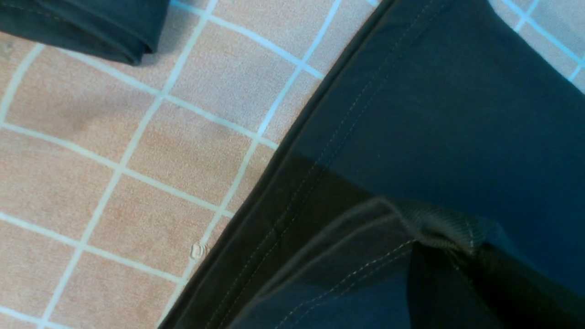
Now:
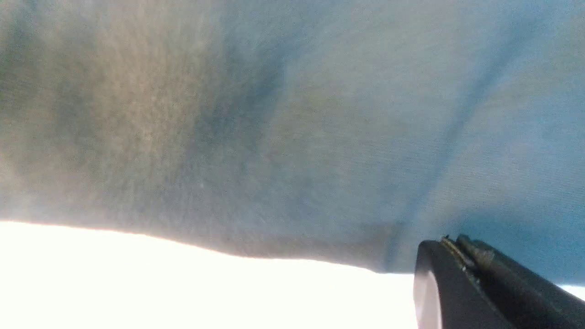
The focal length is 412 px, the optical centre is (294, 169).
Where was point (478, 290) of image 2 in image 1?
on the gripper
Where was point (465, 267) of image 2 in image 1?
on the gripper
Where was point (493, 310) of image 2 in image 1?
on the gripper
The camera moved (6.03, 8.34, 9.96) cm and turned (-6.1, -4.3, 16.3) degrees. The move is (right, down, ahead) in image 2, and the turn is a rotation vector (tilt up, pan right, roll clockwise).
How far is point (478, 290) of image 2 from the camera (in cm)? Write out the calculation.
Same point in image 1: it moves with the camera, so can't triangulate
Estimated depth ≈ 9.1 cm
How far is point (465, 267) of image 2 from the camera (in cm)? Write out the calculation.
Same point in image 1: it moves with the camera, so can't triangulate
Estimated depth ≈ 9.9 cm
